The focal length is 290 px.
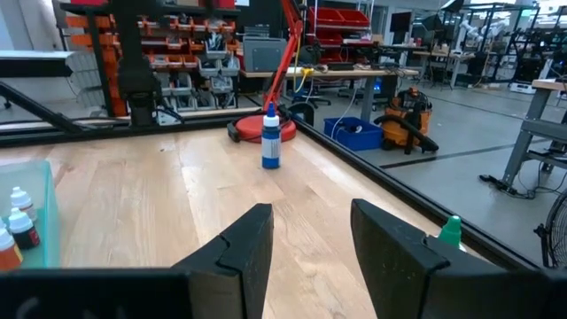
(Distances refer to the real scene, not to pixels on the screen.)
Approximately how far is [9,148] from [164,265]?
0.528 m

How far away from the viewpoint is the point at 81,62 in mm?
2352

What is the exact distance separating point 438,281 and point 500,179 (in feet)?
10.129

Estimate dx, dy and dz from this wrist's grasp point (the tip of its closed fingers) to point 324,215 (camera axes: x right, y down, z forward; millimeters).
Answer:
(45, 58, 289)

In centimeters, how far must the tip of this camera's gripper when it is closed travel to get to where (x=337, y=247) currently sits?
25.3

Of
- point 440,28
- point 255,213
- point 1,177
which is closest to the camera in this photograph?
point 255,213

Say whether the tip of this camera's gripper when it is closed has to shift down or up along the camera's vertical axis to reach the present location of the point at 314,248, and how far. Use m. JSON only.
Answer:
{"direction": "down", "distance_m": 0.085}

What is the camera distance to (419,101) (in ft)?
9.269

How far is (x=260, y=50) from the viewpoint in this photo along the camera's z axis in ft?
7.474

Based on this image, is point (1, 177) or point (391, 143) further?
point (391, 143)

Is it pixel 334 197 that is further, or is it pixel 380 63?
pixel 380 63

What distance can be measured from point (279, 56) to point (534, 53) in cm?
470.0

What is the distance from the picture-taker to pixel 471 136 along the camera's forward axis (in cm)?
346.5

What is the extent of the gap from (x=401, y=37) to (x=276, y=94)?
3.595m

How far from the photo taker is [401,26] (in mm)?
3586

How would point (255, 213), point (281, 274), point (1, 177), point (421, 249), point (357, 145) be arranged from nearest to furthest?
point (421, 249), point (255, 213), point (281, 274), point (1, 177), point (357, 145)

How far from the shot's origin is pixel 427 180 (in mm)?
2439

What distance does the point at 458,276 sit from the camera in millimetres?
51

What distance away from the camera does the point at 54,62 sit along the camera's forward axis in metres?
2.735

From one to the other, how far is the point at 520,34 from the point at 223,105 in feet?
16.821

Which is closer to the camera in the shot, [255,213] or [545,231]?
[255,213]

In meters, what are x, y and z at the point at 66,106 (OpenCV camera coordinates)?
(-2.411, -0.592, 3.130)

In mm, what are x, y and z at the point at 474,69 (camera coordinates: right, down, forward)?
(3301, -1582, 4950)

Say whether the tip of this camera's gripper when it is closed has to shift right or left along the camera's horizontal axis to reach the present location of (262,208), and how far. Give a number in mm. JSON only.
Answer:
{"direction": "left", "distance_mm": 18}

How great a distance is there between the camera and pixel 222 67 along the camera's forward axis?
7.246 feet

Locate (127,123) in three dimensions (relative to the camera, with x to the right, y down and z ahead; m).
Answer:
(-0.378, -0.088, 0.684)

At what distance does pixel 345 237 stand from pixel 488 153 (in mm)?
3369
